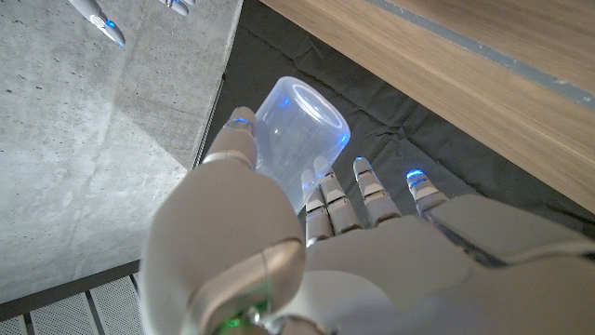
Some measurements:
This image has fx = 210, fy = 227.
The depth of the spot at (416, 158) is 20.9 in.
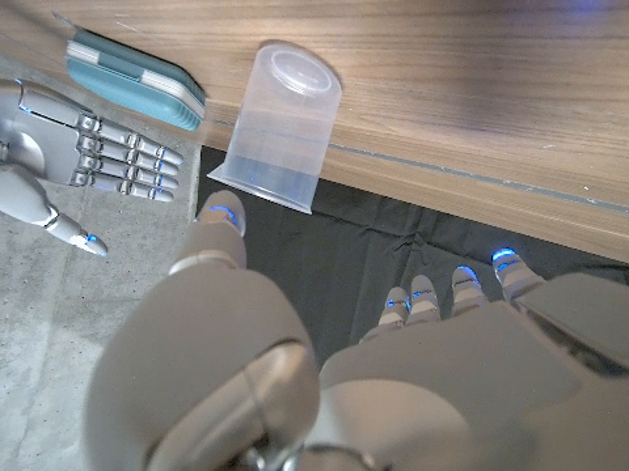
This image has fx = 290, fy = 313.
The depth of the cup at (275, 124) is 8.2 in.
